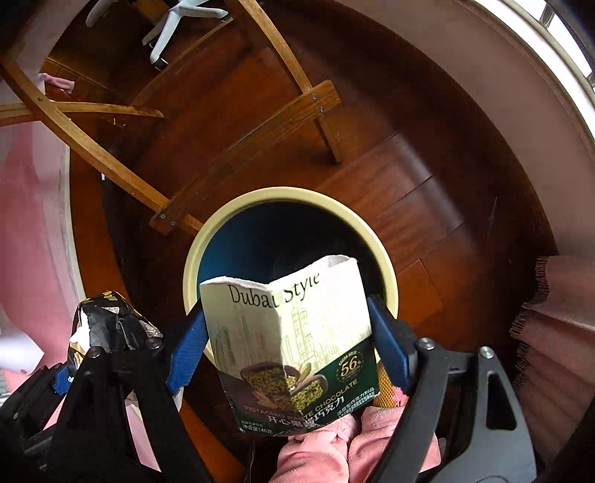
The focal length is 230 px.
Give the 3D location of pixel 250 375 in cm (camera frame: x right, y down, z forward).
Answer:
(-1.6, 5.6, 7.7)

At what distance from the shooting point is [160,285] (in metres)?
0.583

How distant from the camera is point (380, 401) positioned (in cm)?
33.4

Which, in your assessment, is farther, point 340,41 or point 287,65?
point 340,41

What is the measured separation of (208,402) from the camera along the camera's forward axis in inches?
19.45

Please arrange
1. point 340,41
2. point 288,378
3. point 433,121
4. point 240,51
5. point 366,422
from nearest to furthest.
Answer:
point 288,378 → point 366,422 → point 433,121 → point 340,41 → point 240,51

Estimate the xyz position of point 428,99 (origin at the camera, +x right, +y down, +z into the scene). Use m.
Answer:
(0.324, -0.317, 0.402)

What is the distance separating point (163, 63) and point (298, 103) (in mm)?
779

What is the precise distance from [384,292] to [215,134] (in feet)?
1.897

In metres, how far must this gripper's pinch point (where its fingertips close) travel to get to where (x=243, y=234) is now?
0.176

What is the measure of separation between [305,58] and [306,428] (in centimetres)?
71.9

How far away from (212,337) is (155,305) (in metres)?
0.645

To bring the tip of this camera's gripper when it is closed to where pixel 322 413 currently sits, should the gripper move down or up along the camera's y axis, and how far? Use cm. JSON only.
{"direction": "down", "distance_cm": 3.8}

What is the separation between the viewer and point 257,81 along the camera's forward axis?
549 mm

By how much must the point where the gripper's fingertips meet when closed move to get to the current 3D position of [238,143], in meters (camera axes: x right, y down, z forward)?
(-0.082, -0.176, 0.199)

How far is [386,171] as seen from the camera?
43.1cm

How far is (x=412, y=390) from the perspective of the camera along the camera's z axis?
0.051 m

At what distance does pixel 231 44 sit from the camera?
0.601 m

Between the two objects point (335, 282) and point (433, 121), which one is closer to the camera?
point (335, 282)

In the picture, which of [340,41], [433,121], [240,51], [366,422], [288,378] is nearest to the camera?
[288,378]

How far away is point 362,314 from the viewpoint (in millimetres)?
92

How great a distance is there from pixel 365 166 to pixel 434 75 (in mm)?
304

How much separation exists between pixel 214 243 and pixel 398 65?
0.595 metres

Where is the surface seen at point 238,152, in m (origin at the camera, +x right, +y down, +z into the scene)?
(-0.082, -0.127, 0.340)

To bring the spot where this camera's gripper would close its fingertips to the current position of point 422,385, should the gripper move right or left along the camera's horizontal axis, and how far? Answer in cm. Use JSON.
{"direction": "right", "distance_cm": 3.6}

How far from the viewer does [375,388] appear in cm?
8.9

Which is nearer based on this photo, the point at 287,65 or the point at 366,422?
the point at 287,65
